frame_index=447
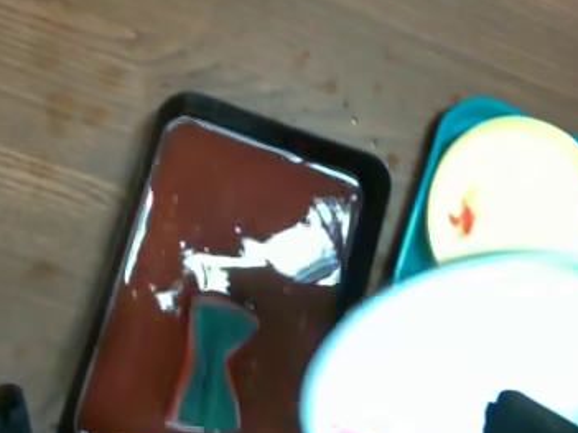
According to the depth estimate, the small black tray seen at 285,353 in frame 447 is 42 centimetres from the camera.
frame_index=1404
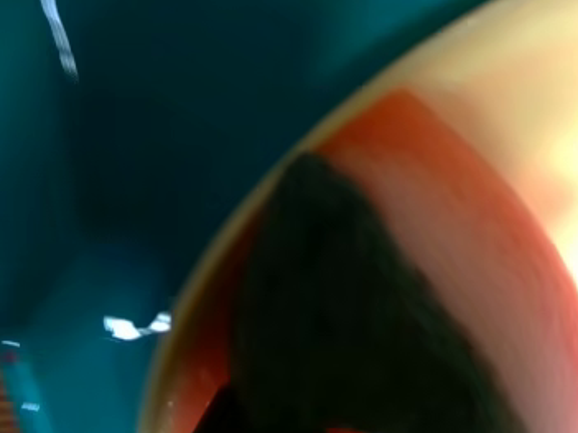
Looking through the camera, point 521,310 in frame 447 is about 25 centimetres away.
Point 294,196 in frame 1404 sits 8 centimetres from the camera.
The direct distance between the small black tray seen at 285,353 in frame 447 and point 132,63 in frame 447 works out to 26 centimetres.
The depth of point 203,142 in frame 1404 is 9 centimetres.
